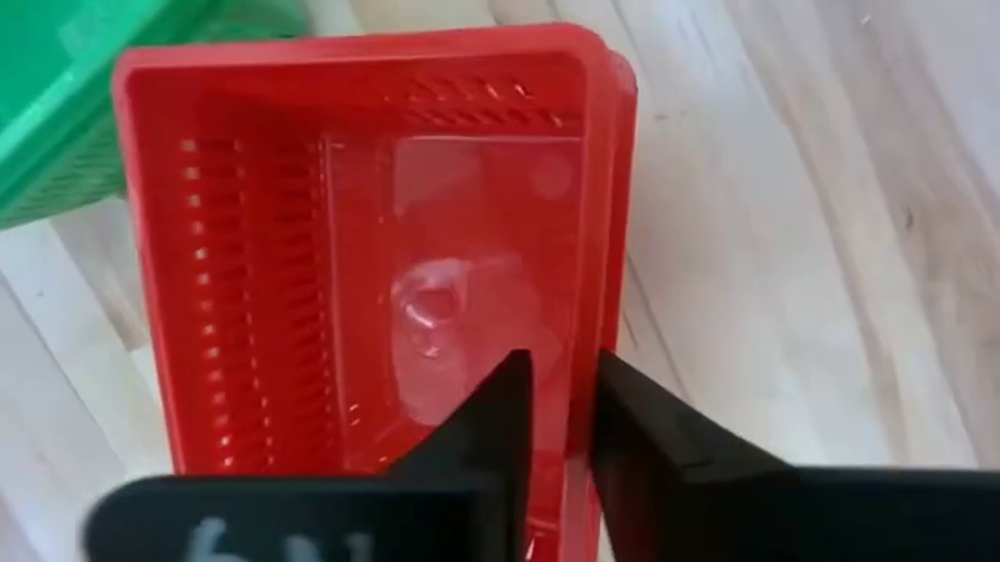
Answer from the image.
> Does the green basket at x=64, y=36 lie closer than 500 mm to the tips of the claw? True or false?
True
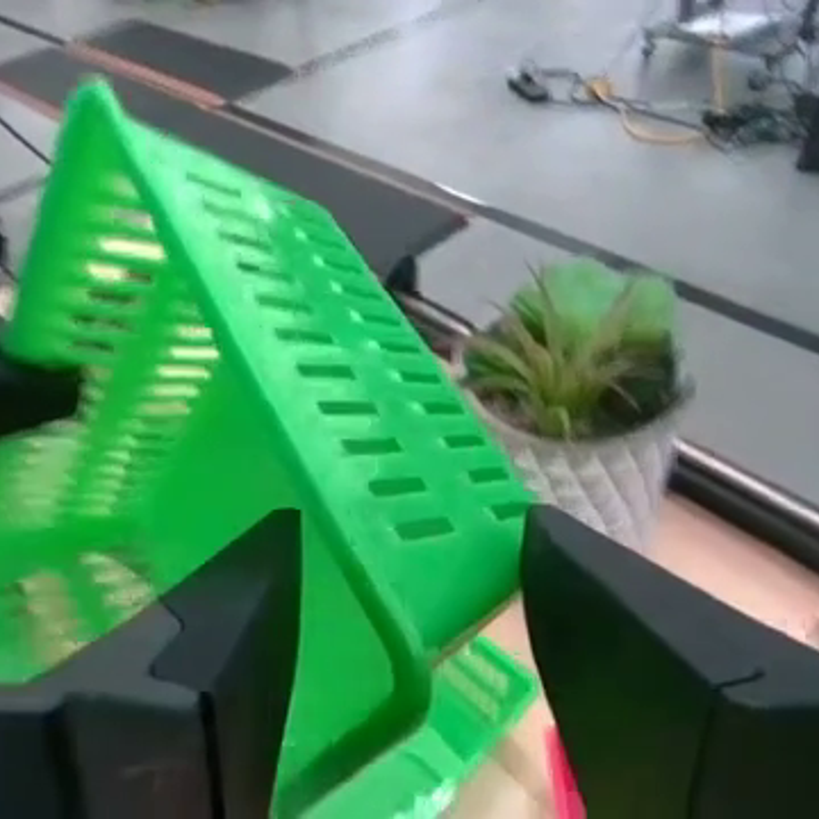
> Does the green basket at x=274, y=401 lie closer than 10 mm to the tips of the claw? True or false?
False
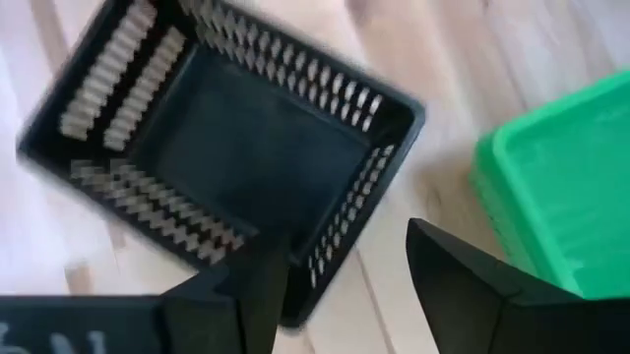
> Does the black basket at x=230, y=139 lie closer than 80 mm to the tips of the claw? True or false?
False
